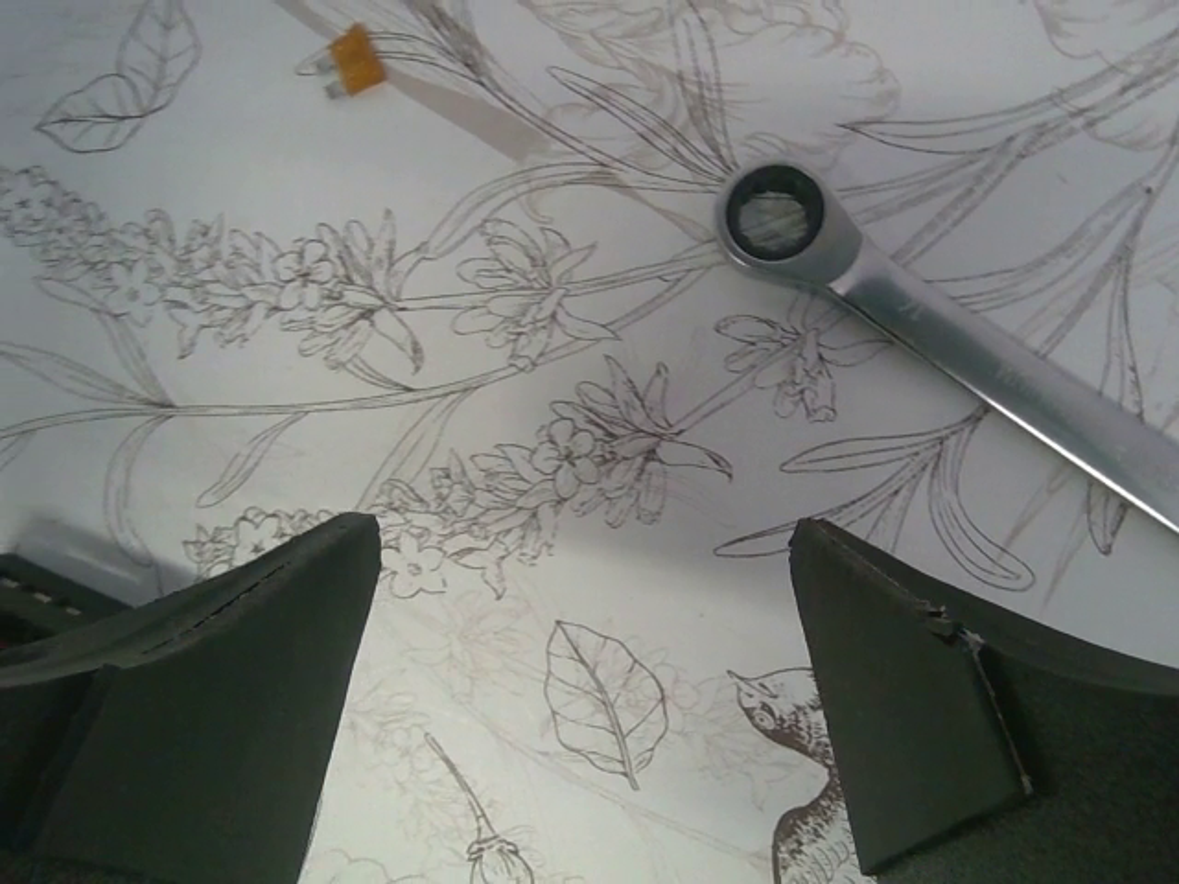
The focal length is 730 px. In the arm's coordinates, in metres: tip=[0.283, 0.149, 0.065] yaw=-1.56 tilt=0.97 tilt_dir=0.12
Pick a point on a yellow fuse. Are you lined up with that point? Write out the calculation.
Yellow fuse: pixel (350, 56)
Spot straight below the gripper: (609, 525)
Offset right in the picture ≈ -0.078 m
Offset up in the picture ≈ 0.145 m
Picture right, in the arm's axes = (cos(yaw), sin(yaw)) = (cos(-1.56), sin(-1.56)) = (0.011, -1.000)
Picture up, in the arm's axes = (-sin(yaw), cos(yaw)) = (1.000, 0.011)
Move = offset right * picture right + offset up * picture up = -0.078 * (0.011, -1.000) + 0.145 * (1.000, 0.011) = (0.144, 0.080) m
Goal = tip + move = (0.283, 0.149) + (0.144, 0.080) = (0.427, 0.229) m
Distance to move = sqrt(0.144^2 + 0.080^2) = 0.165 m
Lined up (within 0.02 m)? 0.165 >= 0.02, so no
